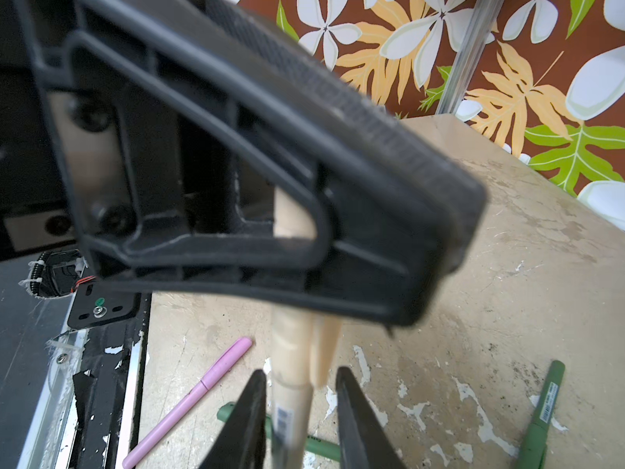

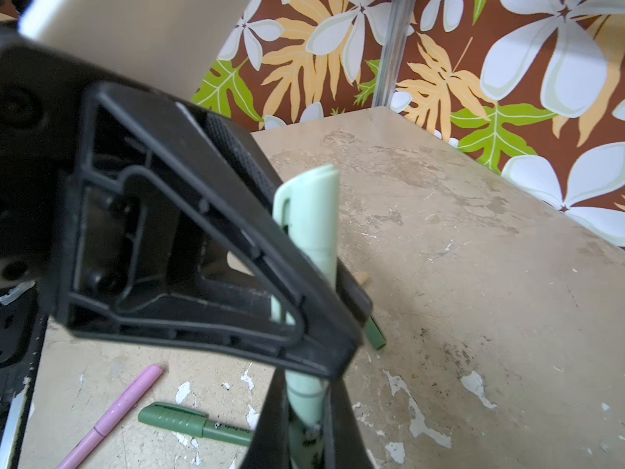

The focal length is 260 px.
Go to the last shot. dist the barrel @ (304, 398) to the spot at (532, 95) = 24 inches
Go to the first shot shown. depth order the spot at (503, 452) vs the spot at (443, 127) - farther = the spot at (443, 127)
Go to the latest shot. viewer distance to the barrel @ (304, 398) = 3 inches
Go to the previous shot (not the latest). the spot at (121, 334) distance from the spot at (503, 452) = 16 inches
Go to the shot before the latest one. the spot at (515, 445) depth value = 10 inches
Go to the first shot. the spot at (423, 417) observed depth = 10 inches
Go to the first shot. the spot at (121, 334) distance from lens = 11 inches
